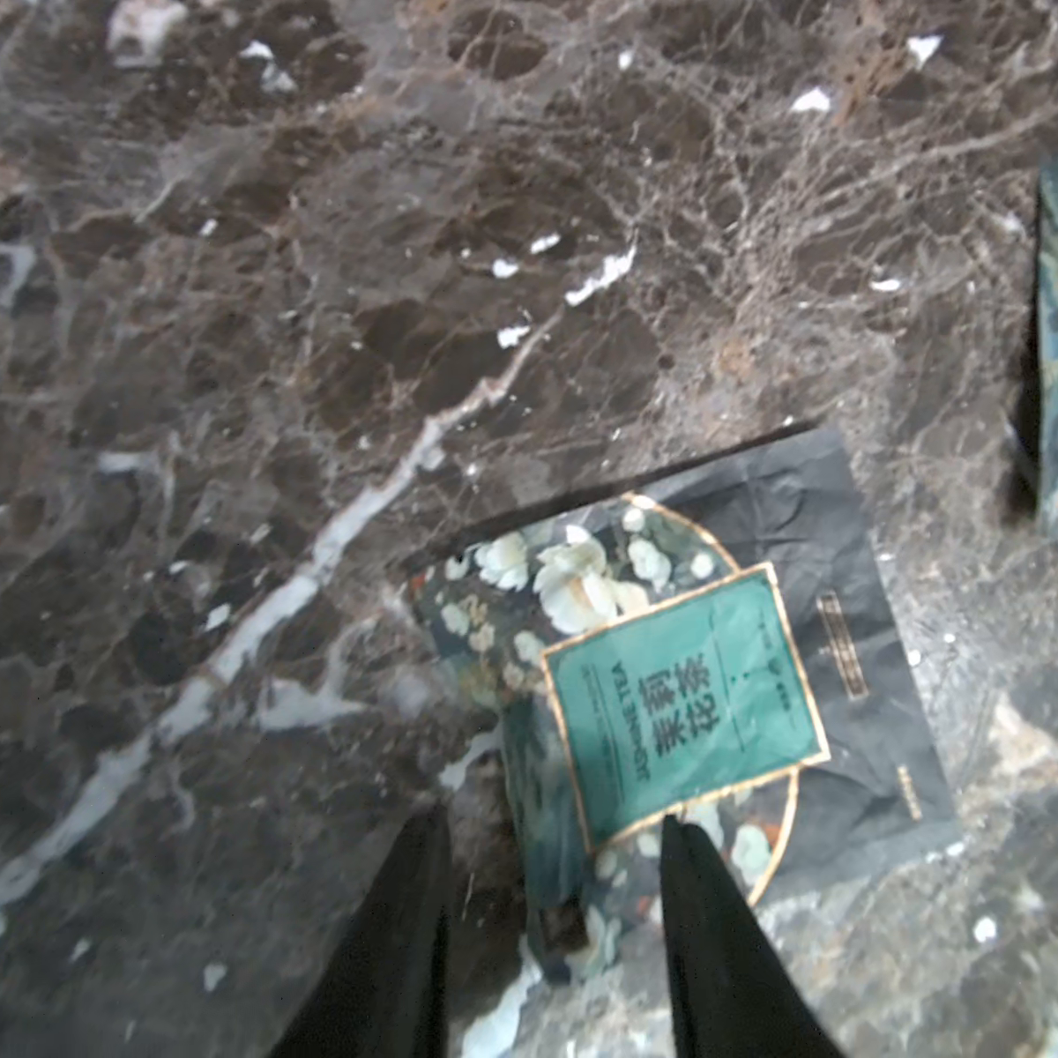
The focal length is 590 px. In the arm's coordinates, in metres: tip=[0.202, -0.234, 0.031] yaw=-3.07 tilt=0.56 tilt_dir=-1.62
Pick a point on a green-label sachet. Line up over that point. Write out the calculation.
Green-label sachet: pixel (684, 695)
Spot straight below the gripper: (573, 809)
Error right in the picture ~ 0.021 m
Error up in the picture ~ 0.020 m
Picture right, in the arm's axes = (cos(yaw), sin(yaw)) = (cos(-3.07), sin(-3.07)) = (-0.997, -0.072)
Picture up, in the arm's axes = (-sin(yaw), cos(yaw)) = (0.072, -0.997)
Move = error right * picture right + error up * picture up = 0.021 * (-0.997, -0.072) + 0.020 * (0.072, -0.997) = (-0.019, -0.021) m
Target = tip + move = (0.202, -0.234) + (-0.019, -0.021) = (0.183, -0.255) m
Length of the move = sqrt((-0.019)**2 + (-0.021)**2) = 0.028 m
Already lined up (within 0.02 m)? 0.028 >= 0.02, so no
